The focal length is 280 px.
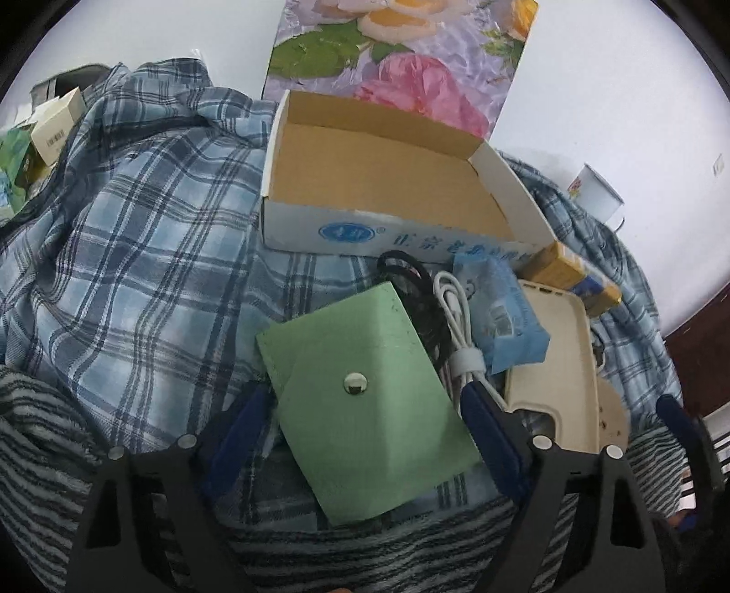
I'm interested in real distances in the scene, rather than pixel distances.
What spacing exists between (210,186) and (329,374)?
0.563 ft

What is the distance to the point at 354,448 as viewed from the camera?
0.103m

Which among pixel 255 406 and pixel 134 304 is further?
pixel 134 304

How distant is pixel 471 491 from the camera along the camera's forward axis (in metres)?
0.115

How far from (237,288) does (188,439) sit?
3.77 inches

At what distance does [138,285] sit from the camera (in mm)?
125

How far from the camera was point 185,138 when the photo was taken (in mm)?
168

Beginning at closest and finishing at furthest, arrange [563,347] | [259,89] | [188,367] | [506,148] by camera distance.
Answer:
[188,367] → [563,347] → [259,89] → [506,148]

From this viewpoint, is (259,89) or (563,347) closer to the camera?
(563,347)

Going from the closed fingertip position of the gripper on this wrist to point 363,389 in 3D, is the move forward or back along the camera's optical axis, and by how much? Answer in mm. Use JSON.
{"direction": "back", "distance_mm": 18}

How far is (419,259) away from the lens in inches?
7.28

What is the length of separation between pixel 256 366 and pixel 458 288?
4.91 inches

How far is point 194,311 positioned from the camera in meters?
0.130

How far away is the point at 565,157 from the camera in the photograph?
38.7cm

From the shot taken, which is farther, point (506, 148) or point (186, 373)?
point (506, 148)

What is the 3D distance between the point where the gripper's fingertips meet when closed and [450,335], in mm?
54

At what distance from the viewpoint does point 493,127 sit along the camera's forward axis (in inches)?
11.48

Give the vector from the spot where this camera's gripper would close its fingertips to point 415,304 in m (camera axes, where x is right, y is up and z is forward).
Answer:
(0.026, 0.036, 0.009)

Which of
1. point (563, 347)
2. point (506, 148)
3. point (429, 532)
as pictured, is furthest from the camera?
point (506, 148)

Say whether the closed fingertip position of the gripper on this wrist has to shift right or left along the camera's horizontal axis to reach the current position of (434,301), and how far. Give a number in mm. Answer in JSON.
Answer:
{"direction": "right", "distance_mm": 38}

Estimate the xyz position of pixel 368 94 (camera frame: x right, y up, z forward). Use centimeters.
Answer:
(0.6, 25.3, 26.3)

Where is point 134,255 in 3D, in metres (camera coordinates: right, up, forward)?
(-0.147, 0.033, 0.133)

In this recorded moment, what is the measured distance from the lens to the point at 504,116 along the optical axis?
13.29 inches

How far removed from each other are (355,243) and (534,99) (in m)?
0.440

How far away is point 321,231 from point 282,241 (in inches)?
0.91

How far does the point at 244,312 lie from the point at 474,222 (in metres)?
0.213

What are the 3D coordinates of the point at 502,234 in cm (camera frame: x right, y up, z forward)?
(13.7, 7.1, 24.6)
